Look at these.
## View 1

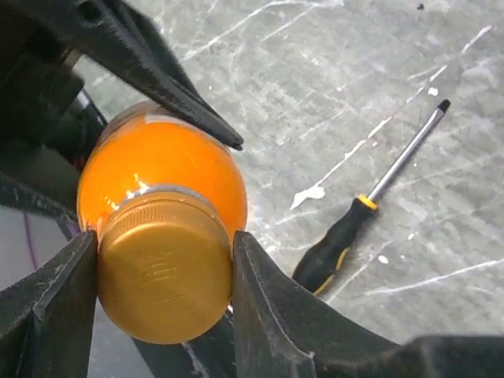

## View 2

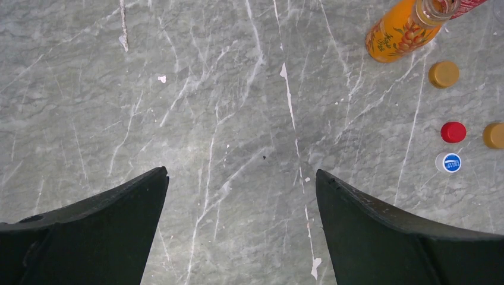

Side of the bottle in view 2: right.
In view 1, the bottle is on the left.
